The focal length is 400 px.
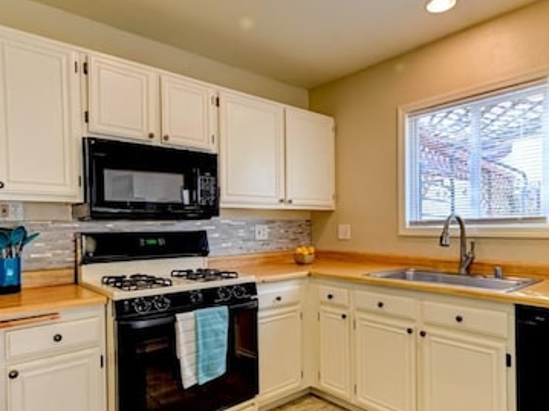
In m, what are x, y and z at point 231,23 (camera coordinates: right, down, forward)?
(-0.25, -1.09, 2.54)

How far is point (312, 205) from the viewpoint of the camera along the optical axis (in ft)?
10.6

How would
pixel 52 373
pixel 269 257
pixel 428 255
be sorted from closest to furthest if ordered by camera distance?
pixel 52 373, pixel 428 255, pixel 269 257

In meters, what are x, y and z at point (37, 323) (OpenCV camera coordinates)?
(-0.98, 0.50, 1.69)

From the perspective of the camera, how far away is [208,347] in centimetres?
206

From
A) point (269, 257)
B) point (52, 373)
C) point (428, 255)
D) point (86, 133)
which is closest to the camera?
point (52, 373)

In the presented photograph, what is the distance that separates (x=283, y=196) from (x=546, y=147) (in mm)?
1700

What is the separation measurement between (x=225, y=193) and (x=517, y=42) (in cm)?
198

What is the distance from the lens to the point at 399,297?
216 cm

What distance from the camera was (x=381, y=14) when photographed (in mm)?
2396

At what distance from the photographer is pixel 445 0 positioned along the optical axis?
7.35 feet

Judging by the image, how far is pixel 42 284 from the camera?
220 cm

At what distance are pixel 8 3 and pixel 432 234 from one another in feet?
9.19

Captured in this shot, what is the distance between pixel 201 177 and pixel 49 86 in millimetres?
901

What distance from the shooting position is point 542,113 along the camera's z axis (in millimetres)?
2249

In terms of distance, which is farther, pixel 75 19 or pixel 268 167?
pixel 268 167

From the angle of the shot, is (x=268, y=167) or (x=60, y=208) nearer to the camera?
(x=60, y=208)

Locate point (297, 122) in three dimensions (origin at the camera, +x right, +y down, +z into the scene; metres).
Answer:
(0.19, -0.63, 3.17)

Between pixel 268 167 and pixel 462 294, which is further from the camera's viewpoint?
pixel 268 167

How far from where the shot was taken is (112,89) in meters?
2.27

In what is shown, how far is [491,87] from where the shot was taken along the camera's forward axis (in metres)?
2.41

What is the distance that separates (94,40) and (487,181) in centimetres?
257

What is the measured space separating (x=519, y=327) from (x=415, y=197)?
1.31 m
